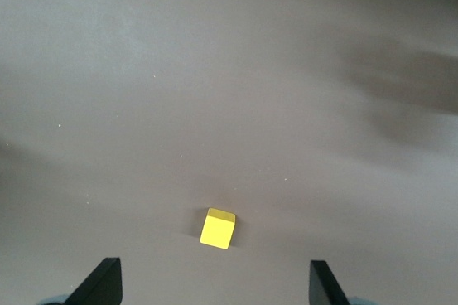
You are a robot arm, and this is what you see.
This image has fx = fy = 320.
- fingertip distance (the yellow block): 390 millimetres
